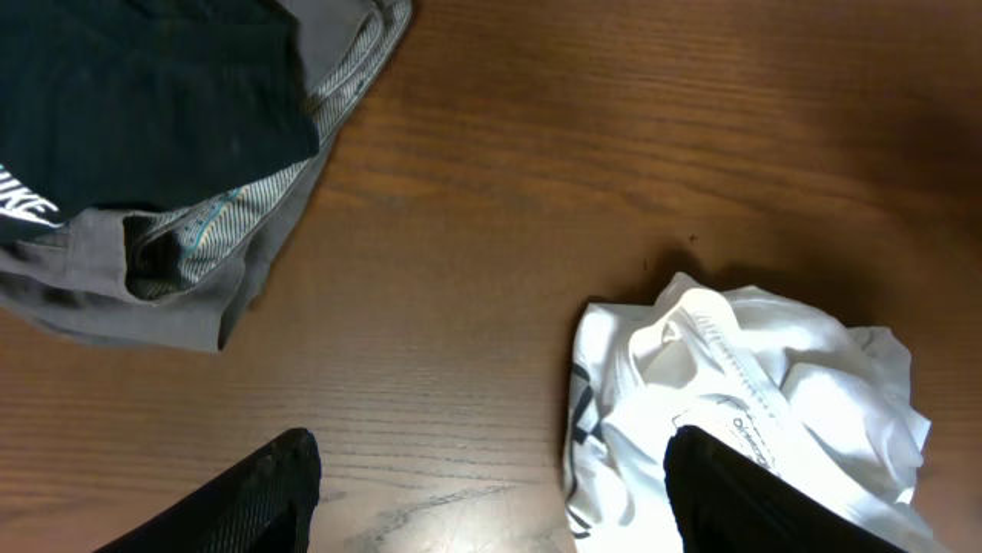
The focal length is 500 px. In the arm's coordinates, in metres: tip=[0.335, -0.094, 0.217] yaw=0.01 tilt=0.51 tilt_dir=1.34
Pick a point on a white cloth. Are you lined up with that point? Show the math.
White cloth: at (734, 361)
Where the gripper would land: (445, 342)
Error right in the picture ≈ 0.152 m
Error up in the picture ≈ -0.004 m
Picture right, in the arm's axes = (cos(yaw), sin(yaw)) = (cos(0.01), sin(0.01)) = (1.000, 0.010)
Picture up, in the arm's axes = (-sin(yaw), cos(yaw)) = (-0.010, 1.000)
Move = error right × picture right + error up × picture up = 0.152 × (1.000, 0.010) + (-0.004) × (-0.010, 1.000) = (0.152, -0.002) m
Goal = tip + move = (0.335, -0.094) + (0.152, -0.002) = (0.487, -0.096) m
Distance to move = √(0.152² + (-0.002)²) = 0.152 m
Lined up (within 0.02 m)? 0.152 ≥ 0.02, so no
